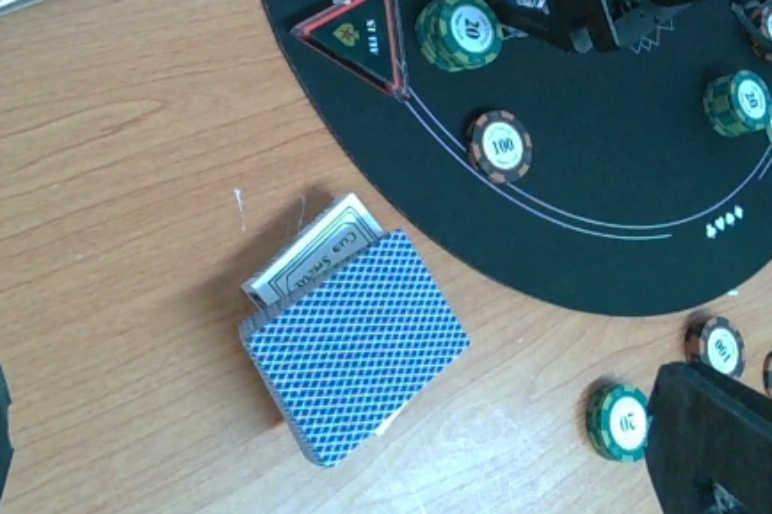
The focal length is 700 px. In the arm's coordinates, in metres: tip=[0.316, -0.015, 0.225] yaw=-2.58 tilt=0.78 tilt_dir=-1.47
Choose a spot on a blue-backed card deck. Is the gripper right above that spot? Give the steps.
Blue-backed card deck: at (349, 347)
Going straight down, the gripper lands at: (120, 360)
Error right in the picture: about 0.087 m
Error up in the picture: about 0.005 m
Picture right, in the arm's axes = (cos(yaw), sin(yaw)) = (cos(-2.58), sin(-2.58)) = (-0.846, -0.533)
Picture up, in the arm's axes = (-sin(yaw), cos(yaw)) = (0.533, -0.846)
Move = error right * picture right + error up * picture up = 0.087 * (-0.846, -0.533) + 0.005 * (0.533, -0.846) = (-0.071, -0.051) m
New position = tip + move = (0.316, -0.015) + (-0.071, -0.051) = (0.245, -0.066) m
Distance to move = sqrt((-0.071)^2 + (-0.051)^2) = 0.087 m
Lined up (within 0.02 m)? 0.087 >= 0.02, so no
